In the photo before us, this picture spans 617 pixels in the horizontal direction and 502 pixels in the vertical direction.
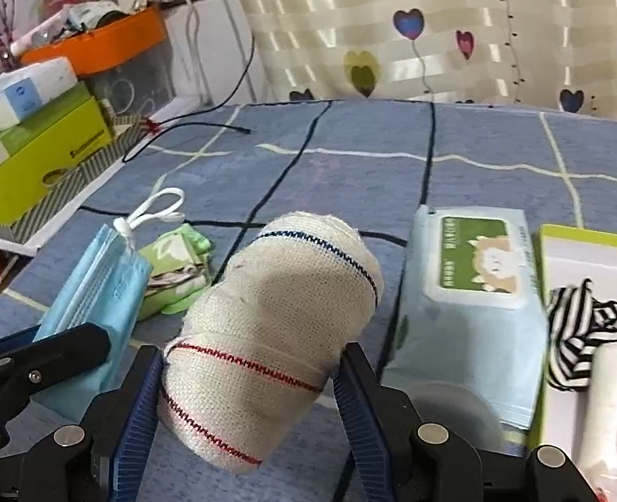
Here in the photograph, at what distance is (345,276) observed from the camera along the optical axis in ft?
0.37

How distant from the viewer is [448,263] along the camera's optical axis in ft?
0.80

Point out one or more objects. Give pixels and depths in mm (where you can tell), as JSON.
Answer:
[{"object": "rolled white sock", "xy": [274, 328], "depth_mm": 105}, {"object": "clear round lid", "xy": [449, 416]}, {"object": "orange bin", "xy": [100, 42], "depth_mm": 580}]

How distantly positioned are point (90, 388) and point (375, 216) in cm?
30.4

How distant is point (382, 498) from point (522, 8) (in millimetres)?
674

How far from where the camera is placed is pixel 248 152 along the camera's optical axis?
533 millimetres

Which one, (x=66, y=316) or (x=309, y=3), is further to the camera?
(x=309, y=3)

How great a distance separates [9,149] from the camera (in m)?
0.49

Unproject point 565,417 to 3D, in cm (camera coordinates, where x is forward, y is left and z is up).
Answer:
(21.6, -17.1, -10.6)

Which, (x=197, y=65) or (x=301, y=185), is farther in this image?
(x=197, y=65)

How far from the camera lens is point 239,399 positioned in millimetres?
99

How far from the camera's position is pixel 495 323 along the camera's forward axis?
8.33 inches

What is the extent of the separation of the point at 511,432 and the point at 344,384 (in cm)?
18.1

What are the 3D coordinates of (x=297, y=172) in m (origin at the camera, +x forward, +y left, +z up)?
(0.479, 0.012, 0.091)

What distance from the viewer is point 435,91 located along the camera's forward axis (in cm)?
58.0

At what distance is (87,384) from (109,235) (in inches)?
2.75

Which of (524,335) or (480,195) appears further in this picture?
(480,195)

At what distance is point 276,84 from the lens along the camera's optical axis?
0.64 meters
